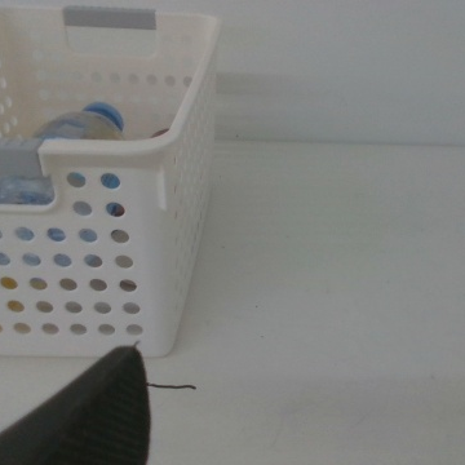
the bottle @ (96,123) fingertip range (mm):
337
